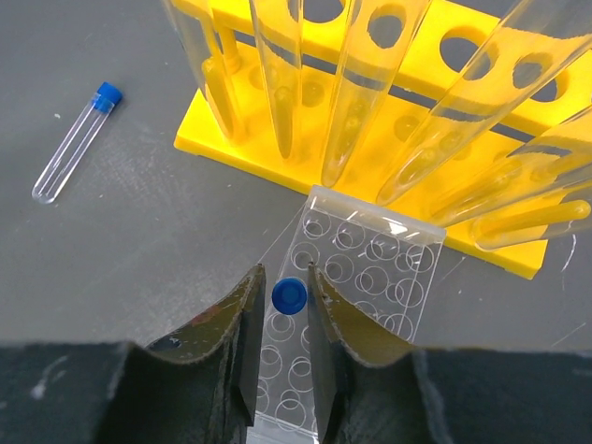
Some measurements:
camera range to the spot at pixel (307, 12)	0.253 meters
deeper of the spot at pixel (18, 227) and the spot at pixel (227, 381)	the spot at pixel (18, 227)
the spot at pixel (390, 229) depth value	0.194 meters
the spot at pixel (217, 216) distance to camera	0.227 meters
